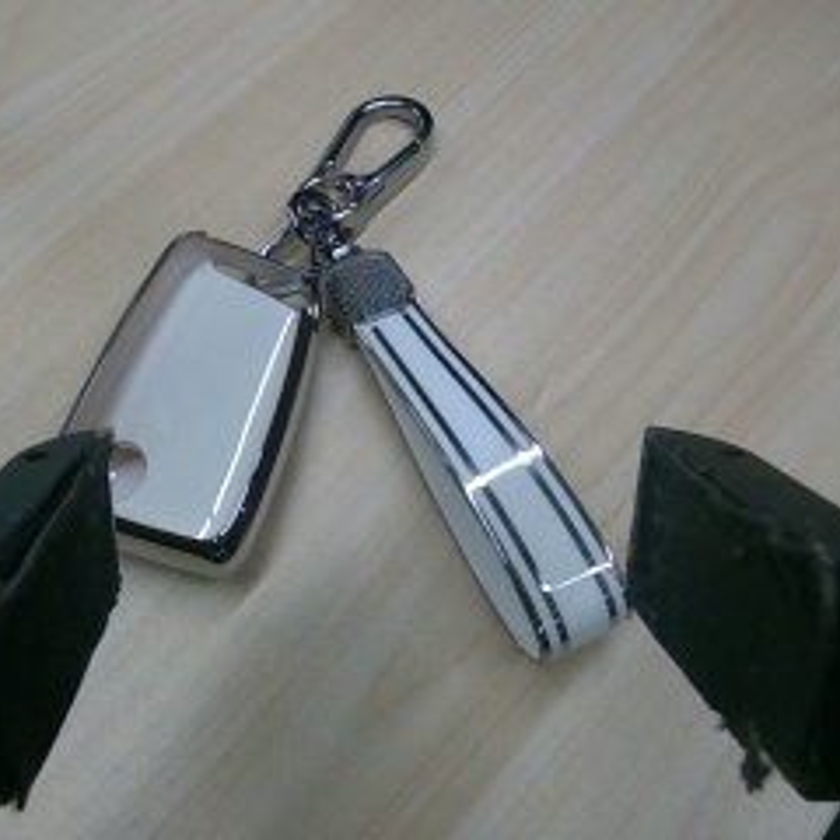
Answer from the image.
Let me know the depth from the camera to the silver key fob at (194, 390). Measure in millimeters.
The range from the camera to the silver key fob at (194, 390) is 150 mm.

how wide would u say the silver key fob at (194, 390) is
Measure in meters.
The width across the silver key fob at (194, 390) works out to 0.042 m.

